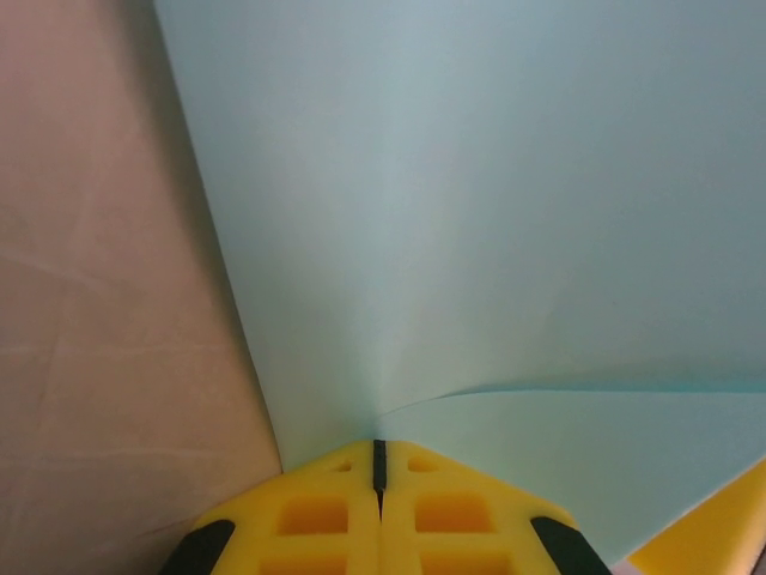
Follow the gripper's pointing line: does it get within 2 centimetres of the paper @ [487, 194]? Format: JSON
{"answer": false}
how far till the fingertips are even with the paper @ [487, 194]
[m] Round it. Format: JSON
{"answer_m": 0.01}
